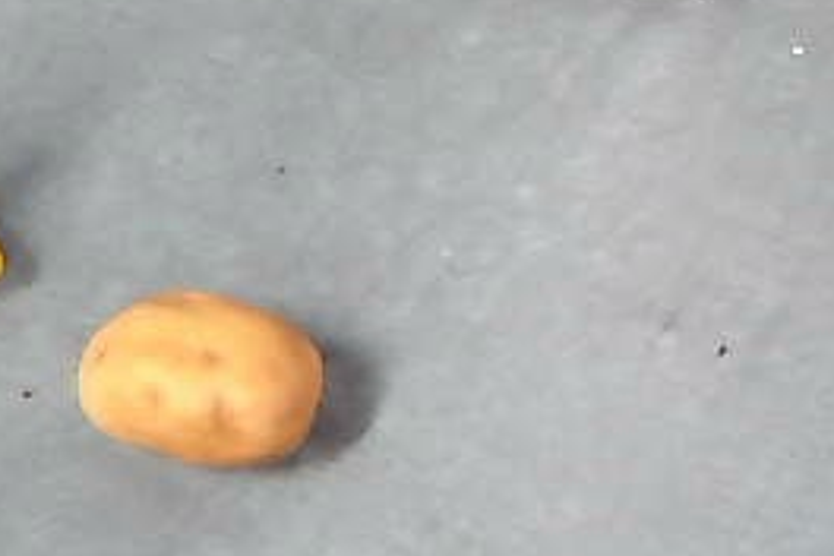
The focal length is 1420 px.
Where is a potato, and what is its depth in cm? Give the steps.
Location: (203, 380)
Opposite edges: (91, 340), (313, 414)
Apparent size = sqrt((313 - 91)^2 + (414 - 340)^2) = 234 px
Physical size ≈ 8.6 cm
Distance from the camera = focal length * physical size / apparent size = 1420 * 8.6 / 234 = 52.2 cm
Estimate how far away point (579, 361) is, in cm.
55.3
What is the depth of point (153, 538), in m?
0.53
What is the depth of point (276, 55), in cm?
65.2
